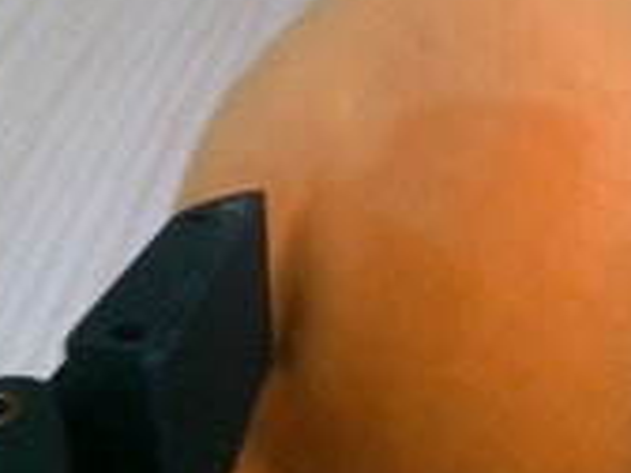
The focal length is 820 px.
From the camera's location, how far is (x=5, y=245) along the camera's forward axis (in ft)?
0.733

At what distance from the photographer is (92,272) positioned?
0.218 meters

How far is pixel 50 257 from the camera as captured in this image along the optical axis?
221 mm

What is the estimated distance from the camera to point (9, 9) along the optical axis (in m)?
0.269

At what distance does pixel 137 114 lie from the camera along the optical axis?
9.57 inches

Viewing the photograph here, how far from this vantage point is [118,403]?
68 millimetres

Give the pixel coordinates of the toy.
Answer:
[523,268]

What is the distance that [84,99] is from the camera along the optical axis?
24.7 centimetres

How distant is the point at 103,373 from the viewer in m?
0.068
